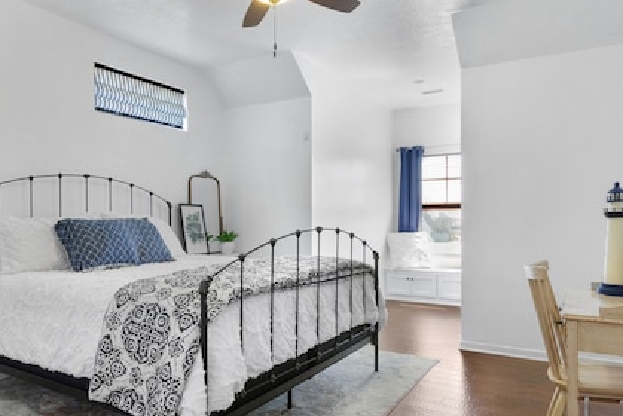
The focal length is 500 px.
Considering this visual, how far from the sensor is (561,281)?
420 centimetres

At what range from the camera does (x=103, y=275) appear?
2.85 metres

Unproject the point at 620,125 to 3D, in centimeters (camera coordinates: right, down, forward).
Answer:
(228, -62, 404)

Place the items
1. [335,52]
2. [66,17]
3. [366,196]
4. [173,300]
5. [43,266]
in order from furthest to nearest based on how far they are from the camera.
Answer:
1. [366,196]
2. [335,52]
3. [66,17]
4. [43,266]
5. [173,300]

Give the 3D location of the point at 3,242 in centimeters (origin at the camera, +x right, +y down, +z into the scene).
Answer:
(-197, 22, 297)

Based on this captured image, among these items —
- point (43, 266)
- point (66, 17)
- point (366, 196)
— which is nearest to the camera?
point (43, 266)

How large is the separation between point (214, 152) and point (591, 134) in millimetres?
3557

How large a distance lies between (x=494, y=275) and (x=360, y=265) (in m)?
1.44

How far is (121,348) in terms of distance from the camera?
6.91ft

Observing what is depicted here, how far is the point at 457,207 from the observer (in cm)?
729

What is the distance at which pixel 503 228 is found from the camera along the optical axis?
173 inches

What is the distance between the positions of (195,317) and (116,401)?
546 mm

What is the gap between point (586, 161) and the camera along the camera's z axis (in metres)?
4.14

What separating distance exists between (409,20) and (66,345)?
3459 millimetres

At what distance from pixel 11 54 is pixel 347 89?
12.2 ft

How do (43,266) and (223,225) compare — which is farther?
(223,225)

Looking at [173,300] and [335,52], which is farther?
[335,52]

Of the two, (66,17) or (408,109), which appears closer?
(66,17)

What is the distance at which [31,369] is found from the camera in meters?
2.54

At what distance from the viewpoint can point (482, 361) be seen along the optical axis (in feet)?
13.5

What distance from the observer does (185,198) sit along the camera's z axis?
5086 millimetres

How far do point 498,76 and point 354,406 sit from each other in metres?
2.97

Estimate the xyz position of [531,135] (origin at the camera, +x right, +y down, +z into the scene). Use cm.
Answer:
(176, -59, 430)
